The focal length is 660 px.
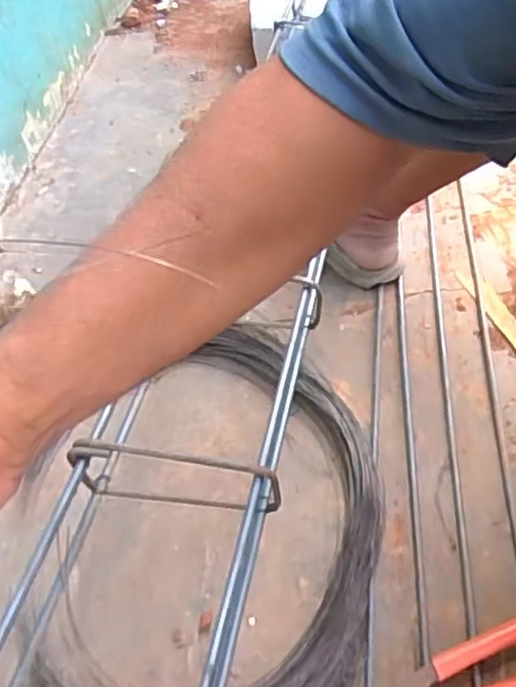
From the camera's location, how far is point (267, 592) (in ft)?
2.15

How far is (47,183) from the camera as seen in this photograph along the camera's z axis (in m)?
0.96

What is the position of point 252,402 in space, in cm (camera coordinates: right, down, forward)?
(0.1, 5.5, 75.5)

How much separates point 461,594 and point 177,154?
0.48m

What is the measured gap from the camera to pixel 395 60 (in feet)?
0.98

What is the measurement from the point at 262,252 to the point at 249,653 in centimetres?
40.4

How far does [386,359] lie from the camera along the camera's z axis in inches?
30.04

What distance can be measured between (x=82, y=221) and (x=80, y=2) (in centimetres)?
40.7

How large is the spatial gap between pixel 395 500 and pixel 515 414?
0.16 metres

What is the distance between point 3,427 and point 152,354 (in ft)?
0.23

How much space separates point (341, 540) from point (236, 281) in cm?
38.5

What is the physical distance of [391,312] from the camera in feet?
2.60

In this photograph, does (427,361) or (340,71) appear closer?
(340,71)

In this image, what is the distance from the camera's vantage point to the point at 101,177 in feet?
3.17

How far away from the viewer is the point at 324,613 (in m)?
0.63

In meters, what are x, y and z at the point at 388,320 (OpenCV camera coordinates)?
(0.160, -0.031, 0.790)

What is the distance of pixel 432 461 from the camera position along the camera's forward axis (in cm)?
69.9

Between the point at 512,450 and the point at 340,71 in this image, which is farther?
the point at 512,450

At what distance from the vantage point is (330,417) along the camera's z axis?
70.4cm

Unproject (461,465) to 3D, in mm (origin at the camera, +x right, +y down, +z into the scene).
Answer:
(213, 121, 692)
